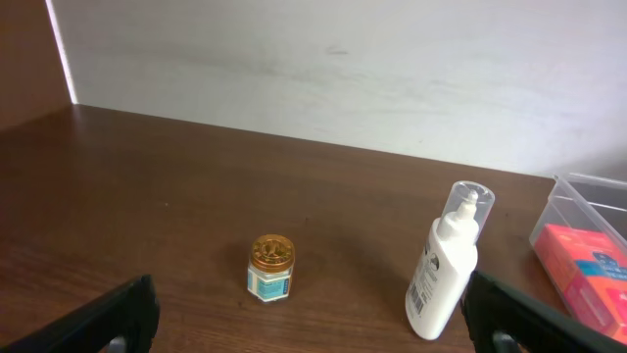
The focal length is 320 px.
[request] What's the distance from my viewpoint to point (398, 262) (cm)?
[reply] About 36.1cm.
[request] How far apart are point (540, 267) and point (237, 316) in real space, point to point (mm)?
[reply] About 355mm.
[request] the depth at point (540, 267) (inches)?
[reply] About 15.0in.
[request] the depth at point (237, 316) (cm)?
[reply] About 27.7cm.
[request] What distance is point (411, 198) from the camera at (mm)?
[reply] About 489mm.
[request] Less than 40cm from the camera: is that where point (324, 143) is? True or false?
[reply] False.
